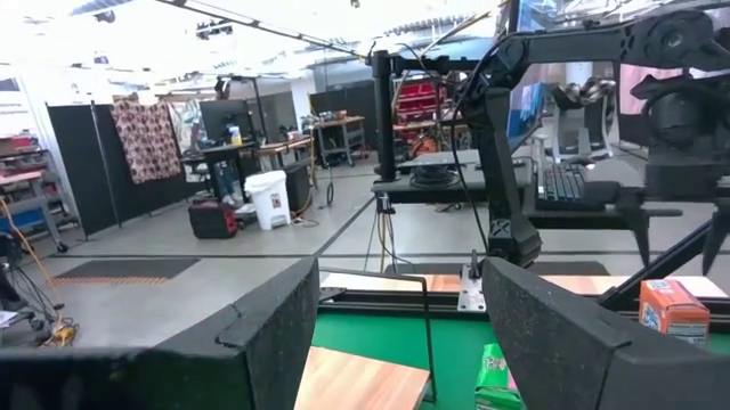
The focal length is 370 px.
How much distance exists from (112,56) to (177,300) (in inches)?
160.25

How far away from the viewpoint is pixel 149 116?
5.32 m

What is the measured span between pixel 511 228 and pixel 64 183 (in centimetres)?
563.8

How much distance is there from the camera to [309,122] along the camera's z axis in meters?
5.80

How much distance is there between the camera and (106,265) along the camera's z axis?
373.5 cm

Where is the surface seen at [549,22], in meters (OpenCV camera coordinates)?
(0.497, -0.511, 1.004)

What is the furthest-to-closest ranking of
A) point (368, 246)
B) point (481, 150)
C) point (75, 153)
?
1. point (75, 153)
2. point (368, 246)
3. point (481, 150)

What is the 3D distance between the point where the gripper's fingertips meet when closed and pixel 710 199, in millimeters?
429

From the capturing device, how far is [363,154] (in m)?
6.31

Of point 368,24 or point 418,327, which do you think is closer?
point 418,327

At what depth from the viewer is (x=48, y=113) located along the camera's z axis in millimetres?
4287

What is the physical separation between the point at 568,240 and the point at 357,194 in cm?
282.1

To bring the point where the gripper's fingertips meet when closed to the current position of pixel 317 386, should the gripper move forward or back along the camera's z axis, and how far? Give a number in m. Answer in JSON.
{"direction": "forward", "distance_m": 0.371}

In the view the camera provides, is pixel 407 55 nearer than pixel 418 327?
No

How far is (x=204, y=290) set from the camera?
2.92 meters

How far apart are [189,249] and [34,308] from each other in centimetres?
134.3

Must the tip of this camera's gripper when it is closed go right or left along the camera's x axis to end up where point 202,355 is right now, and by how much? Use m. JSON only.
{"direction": "left", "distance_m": 0.031}

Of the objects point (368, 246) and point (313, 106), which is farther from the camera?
point (313, 106)

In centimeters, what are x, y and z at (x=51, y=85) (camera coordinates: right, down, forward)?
(-390.0, -151.1, 450.6)

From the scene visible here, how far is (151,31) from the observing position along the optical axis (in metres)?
5.07

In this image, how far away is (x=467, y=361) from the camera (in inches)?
21.67

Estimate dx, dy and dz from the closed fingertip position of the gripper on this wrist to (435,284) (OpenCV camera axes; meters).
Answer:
(0.130, 0.140, 0.664)

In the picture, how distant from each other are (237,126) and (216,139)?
1.033 feet

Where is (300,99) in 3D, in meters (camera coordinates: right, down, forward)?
(-1.063, -1.712, 5.804)

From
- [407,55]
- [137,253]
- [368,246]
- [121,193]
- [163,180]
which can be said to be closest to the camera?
[407,55]

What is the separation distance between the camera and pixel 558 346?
7.1 centimetres

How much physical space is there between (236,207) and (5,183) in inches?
84.81
